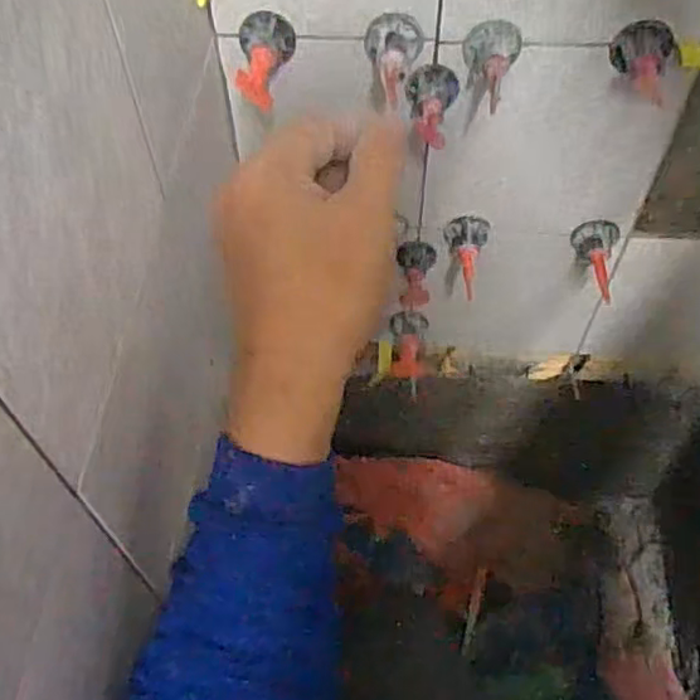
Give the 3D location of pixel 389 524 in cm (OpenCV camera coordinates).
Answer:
(4.9, 21.7, 91.5)

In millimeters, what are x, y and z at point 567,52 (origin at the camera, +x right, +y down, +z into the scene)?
(123, -169, 424)

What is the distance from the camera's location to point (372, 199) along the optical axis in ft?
0.99

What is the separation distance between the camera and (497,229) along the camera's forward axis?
0.55 meters

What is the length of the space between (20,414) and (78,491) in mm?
59

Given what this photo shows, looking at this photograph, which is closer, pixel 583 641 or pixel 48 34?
pixel 48 34

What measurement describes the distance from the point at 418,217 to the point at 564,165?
10.5 centimetres

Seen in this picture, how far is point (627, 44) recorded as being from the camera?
41.0 centimetres

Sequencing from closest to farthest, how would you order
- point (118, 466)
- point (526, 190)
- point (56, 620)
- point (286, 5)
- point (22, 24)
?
point (22, 24) → point (56, 620) → point (118, 466) → point (286, 5) → point (526, 190)

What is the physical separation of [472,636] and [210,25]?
76.0cm

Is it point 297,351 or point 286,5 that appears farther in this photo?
point 286,5

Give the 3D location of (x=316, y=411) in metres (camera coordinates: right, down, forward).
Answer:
(-0.013, 0.024, 0.293)

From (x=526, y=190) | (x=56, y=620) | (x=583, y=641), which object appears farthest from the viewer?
(x=583, y=641)

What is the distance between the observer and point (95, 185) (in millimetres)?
267

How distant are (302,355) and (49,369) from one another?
0.10 m

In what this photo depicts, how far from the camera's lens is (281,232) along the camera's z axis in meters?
0.29

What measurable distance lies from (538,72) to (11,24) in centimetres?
31.8

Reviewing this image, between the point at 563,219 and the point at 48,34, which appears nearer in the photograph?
the point at 48,34

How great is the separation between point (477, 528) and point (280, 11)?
70.0 centimetres

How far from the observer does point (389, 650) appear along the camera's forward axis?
0.88 meters

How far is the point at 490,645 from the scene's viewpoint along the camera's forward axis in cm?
90.5

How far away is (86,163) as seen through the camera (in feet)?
0.85

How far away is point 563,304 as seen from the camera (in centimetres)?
62.7
